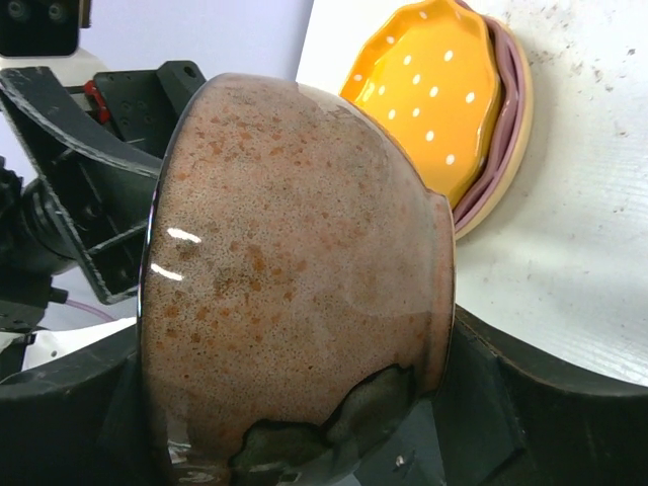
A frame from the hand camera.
measured depth of pixel (x=536, y=372) - 8 cm.
camera-to-pixel (x=418, y=65) distance - 35 cm.
pixel (x=456, y=112) behind pixel (x=74, y=169) (depth) - 14 cm.
extra depth of pixel (x=391, y=444) over pixel (x=516, y=171) - 7 cm.
camera-to-pixel (x=148, y=433) distance - 9 cm.
